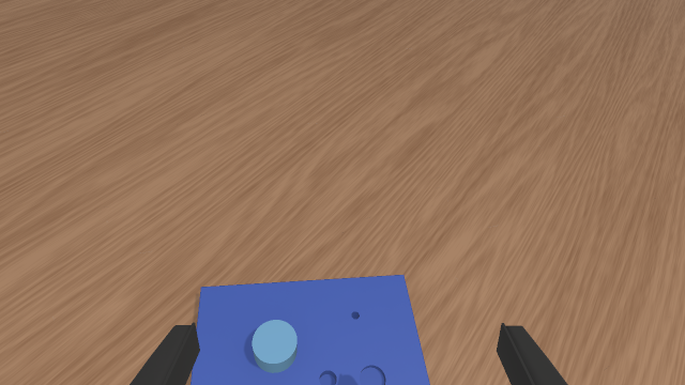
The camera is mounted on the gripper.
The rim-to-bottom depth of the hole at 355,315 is 0.8 cm.
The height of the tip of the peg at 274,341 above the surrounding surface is 1.5 cm.
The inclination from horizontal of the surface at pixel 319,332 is 0°.
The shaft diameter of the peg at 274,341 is 2.4 cm.
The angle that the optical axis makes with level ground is 49°.
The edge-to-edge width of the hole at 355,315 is 0.5 cm.
